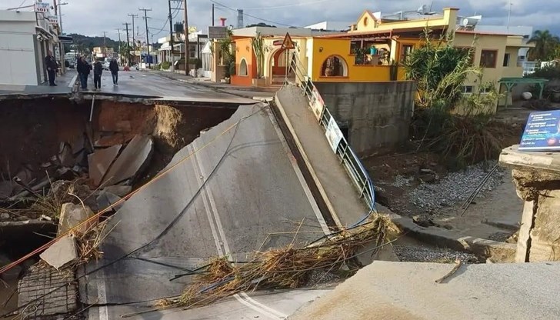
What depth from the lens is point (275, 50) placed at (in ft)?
80.5

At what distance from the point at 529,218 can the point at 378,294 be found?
14.6 feet

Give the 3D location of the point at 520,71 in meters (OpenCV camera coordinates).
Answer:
(16.45, -6.08, 30.50)

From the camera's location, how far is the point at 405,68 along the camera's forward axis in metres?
20.7

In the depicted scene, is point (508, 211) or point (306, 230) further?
point (508, 211)

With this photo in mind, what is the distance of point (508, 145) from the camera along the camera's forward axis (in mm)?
20344

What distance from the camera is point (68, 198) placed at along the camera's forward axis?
1135cm

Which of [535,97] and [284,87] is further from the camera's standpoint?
[535,97]

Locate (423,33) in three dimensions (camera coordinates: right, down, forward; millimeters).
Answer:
(7883, -6953, 24484)

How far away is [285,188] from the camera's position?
9.80 meters

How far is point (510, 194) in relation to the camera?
16.0 metres

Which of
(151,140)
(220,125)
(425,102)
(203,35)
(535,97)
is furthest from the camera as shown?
(203,35)

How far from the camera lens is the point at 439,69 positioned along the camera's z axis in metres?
19.8

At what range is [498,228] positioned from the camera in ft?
40.8

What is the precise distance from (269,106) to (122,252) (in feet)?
19.4

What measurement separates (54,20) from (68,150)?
22.0 meters

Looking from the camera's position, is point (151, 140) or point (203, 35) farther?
point (203, 35)

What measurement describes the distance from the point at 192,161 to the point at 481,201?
10279mm

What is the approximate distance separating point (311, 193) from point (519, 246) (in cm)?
436

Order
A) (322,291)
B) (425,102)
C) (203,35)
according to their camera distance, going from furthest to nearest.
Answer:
(203,35)
(425,102)
(322,291)

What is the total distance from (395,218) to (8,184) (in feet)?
37.4

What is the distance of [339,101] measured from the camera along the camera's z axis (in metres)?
15.7

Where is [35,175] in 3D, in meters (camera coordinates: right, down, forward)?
(-7.98, 0.51, 14.52)
